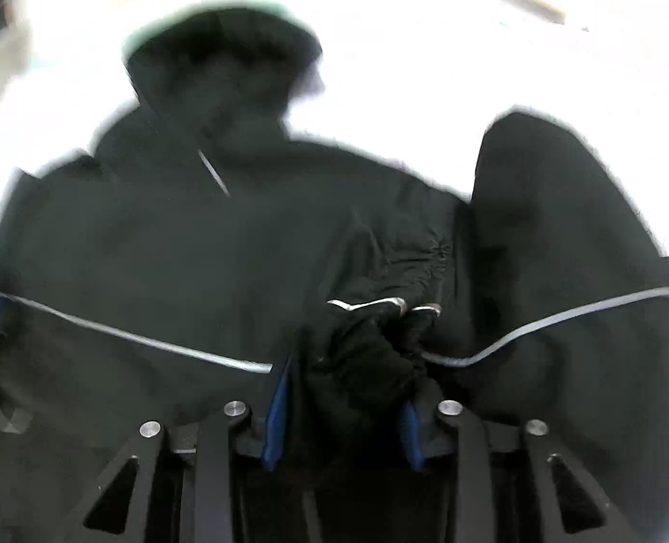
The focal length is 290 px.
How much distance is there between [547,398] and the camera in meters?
0.082

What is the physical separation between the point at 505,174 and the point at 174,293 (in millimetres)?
198

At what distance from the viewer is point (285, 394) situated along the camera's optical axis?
90mm

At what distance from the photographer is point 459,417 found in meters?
0.069

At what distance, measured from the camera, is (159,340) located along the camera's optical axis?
134 millimetres

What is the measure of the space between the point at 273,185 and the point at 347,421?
0.149m

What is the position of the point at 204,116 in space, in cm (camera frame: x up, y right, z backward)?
(12.9, -10.9, -20.4)

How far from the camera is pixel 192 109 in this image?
209 millimetres

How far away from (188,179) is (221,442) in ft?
0.603

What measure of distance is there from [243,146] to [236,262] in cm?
9.7

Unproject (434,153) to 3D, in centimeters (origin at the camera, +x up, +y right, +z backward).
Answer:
(10.6, 8.8, -23.7)

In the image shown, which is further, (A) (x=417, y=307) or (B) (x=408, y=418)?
(A) (x=417, y=307)

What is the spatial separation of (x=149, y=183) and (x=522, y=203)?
0.805 ft

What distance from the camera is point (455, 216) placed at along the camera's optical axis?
0.176 meters

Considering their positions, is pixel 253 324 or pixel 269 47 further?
pixel 269 47

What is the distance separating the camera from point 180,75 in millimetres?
230

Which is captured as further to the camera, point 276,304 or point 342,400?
point 276,304

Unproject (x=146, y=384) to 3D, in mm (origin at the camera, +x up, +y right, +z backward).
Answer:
(-57, -98, -121)

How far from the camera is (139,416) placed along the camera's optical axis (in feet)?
0.371

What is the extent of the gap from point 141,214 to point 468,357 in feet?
0.712

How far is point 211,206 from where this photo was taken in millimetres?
176

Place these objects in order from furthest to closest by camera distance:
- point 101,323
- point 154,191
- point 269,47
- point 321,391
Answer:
point 269,47 → point 154,191 → point 101,323 → point 321,391

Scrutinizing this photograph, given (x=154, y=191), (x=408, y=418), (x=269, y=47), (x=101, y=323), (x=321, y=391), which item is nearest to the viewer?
(x=408, y=418)
